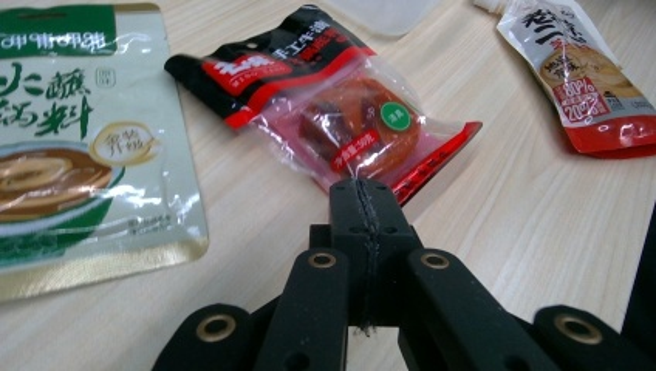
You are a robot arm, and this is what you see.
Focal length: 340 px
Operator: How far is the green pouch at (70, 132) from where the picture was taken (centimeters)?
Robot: That's 16 cm.
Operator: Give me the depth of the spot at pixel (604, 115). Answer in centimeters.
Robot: It's 21 cm away.
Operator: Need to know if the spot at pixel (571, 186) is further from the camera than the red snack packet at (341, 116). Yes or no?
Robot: Yes
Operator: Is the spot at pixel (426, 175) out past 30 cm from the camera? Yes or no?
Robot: No
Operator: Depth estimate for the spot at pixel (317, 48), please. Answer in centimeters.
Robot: 21 cm, roughly.
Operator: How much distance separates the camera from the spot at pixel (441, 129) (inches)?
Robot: Close to 8 in.
